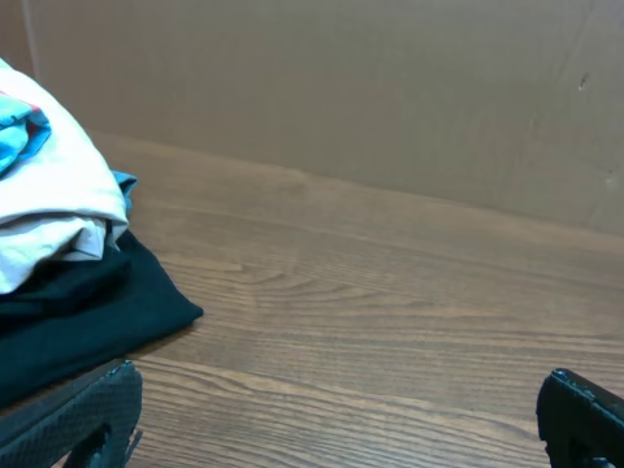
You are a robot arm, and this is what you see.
What left-right shift would put the TCP in line with the black fabric @ column 86, row 312, in m? Number only. Use signs: + is right.
Answer:
-0.168
Which way is the cream-white garment @ column 46, row 215 from the fingertips, left or right, and how far, in m? Number only. Positive means right.
Answer:
-0.176
Would the hand remain short of the cream-white garment @ column 46, row 215 following a 0.3 m forward move along its axis? Write 1 for yes and 0 for no.
Answer:
0
